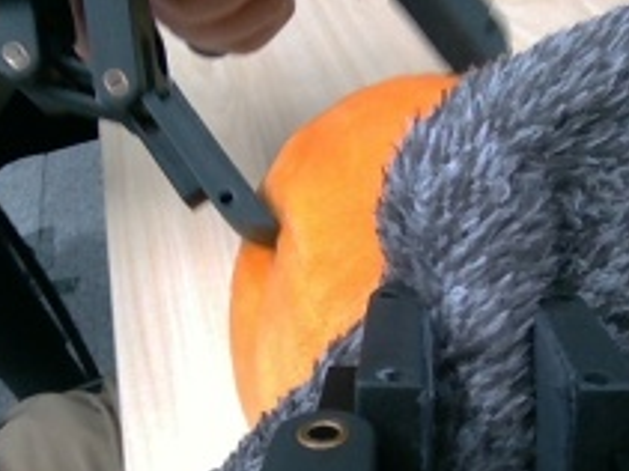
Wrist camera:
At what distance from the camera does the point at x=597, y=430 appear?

6.7cm from the camera.

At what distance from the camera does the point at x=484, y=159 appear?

8.8cm from the camera.

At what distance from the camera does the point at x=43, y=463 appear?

33.8cm from the camera.

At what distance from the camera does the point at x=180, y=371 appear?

25.3cm from the camera.

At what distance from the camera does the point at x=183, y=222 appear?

31.3cm from the camera.

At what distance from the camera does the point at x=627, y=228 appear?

9.1cm from the camera.

